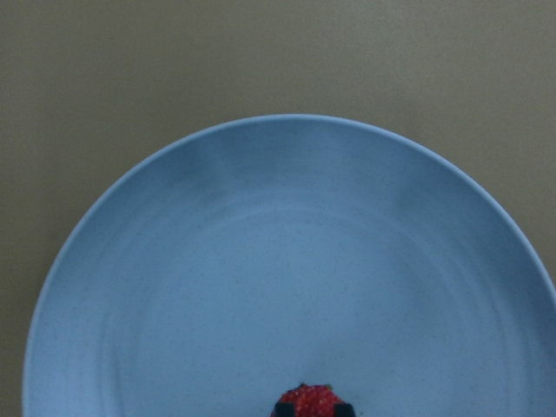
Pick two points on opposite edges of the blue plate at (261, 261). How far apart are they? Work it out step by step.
Actual span ~ 20.9 cm
Opposite edges: (51, 265), (543, 265)
Span in the image = 543 - 51 = 492 px
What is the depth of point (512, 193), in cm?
19.1
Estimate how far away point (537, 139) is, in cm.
19.2
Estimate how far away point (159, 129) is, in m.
0.21
